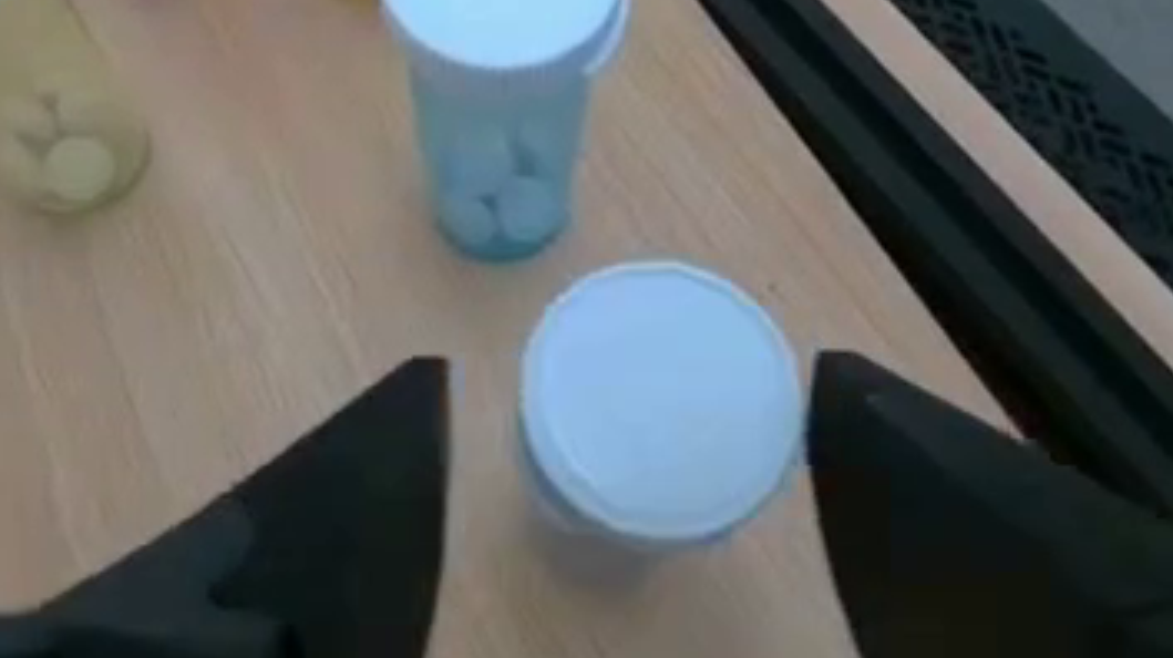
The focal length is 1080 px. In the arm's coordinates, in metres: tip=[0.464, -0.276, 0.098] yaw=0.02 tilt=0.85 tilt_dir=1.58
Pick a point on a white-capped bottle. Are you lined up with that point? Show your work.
White-capped bottle: at (659, 407)
Spot straight below the gripper: (642, 402)
Error right in the picture ≈ 0.001 m
Error up in the picture ≈ -0.003 m
Picture right, in the arm's axes = (cos(yaw), sin(yaw)) = (cos(0.02), sin(0.02)) = (1.000, 0.020)
Picture up, in the arm's axes = (-sin(yaw), cos(yaw)) = (-0.020, 1.000)
Move = error right × picture right + error up × picture up = 0.001 × (1.000, 0.020) + (-0.003) × (-0.020, 1.000) = (0.001, -0.003) m
New position = tip + move = (0.464, -0.276) + (0.001, -0.003) = (0.465, -0.279) m
Distance to move = √(0.001² + (-0.003)²) = 0.003 m
Lined up (within 0.02 m)? 0.003 < 0.02, so yes
